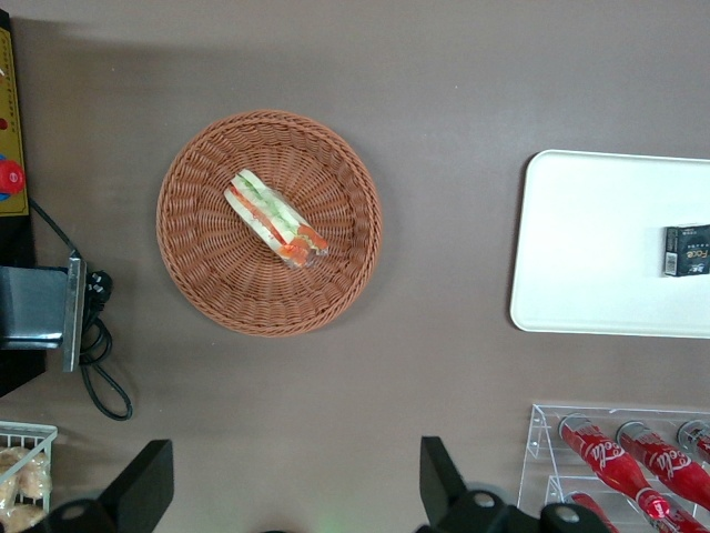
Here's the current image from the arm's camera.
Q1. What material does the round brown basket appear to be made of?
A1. It appears to be made of woven wicker.

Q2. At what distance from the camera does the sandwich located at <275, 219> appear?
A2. Looks like 20 in.

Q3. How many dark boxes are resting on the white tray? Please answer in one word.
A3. One

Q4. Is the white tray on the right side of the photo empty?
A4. No, it is not.

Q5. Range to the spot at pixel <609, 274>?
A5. Around 25 in.

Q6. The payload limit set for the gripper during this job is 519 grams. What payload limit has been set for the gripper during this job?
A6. 519 grams

